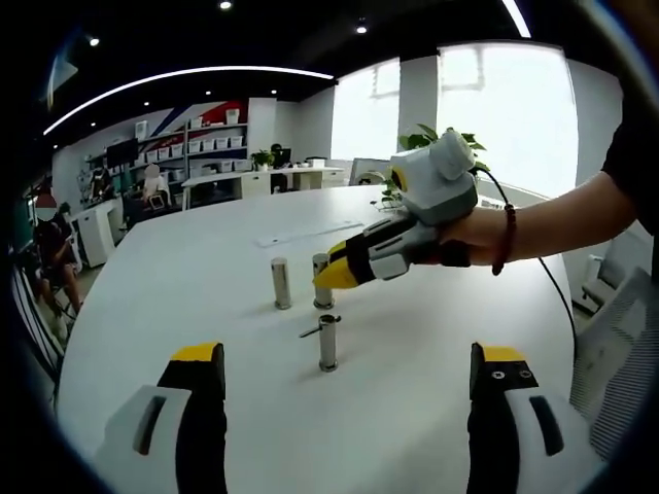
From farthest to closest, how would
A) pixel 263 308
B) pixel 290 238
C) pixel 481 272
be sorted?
pixel 290 238 > pixel 481 272 > pixel 263 308

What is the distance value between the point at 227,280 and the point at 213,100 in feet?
19.150

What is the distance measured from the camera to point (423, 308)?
280 mm

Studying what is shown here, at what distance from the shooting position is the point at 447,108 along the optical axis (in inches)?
81.97

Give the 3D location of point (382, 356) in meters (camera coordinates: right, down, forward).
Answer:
(0.041, 0.110, 0.207)

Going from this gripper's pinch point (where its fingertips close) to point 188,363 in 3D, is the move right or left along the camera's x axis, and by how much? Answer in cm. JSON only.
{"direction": "left", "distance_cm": 7.0}

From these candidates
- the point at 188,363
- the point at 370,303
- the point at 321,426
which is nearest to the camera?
the point at 188,363

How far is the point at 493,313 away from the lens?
0.853ft

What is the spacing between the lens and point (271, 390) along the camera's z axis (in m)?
0.161

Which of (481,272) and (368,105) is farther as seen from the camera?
(368,105)

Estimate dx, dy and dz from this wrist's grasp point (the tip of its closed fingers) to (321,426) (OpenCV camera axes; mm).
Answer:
(-21, 83, 18)

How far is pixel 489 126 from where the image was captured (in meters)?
1.734

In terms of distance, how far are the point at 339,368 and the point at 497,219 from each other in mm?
210

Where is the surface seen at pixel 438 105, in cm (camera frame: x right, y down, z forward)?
(120.0, -184.1, 211.6)

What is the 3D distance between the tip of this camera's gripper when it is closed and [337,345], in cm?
11.4

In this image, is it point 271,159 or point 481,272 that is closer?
point 481,272

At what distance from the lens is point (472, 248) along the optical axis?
0.641ft

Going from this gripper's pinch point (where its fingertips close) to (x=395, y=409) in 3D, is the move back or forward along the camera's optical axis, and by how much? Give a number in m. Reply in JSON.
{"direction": "forward", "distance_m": 0.033}

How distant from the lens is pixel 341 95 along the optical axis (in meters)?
3.656

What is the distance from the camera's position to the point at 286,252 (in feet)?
1.401

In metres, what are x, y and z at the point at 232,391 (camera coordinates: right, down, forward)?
(-0.103, 0.130, 0.152)

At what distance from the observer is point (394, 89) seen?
2666mm

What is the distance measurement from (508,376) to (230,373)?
222 millimetres

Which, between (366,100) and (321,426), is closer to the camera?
(321,426)

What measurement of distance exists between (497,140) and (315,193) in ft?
7.092

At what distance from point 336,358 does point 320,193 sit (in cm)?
94.3

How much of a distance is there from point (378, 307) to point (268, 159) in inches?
131.60
